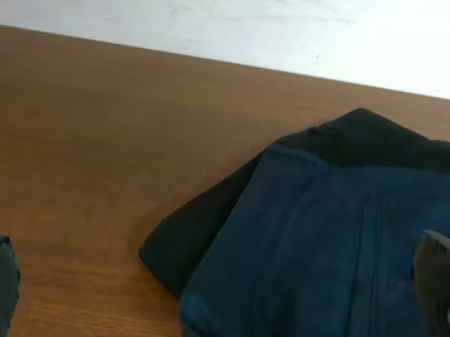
sideways move needed to align with the dark blue garment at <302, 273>, in cm? Return JSON. Positive means left.
=> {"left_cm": -6}
Determine if the end effector, advanced 6.3 centimeters along its pointing direction, would still be short of the dark cloth at <180, 244>. Return JSON.
=> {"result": true}
Report the distance the dark blue garment lies ahead of the fingertips along the gripper's heading. Report lengths in cm. Return JSON.
=> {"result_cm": 13}
From what the wrist cam shows, up or down to be dead-on the dark blue garment? Return JSON.
=> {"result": "down"}
I'm aiming for the dark cloth at <180, 244>: left or right from here? Return JSON.
=> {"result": "left"}
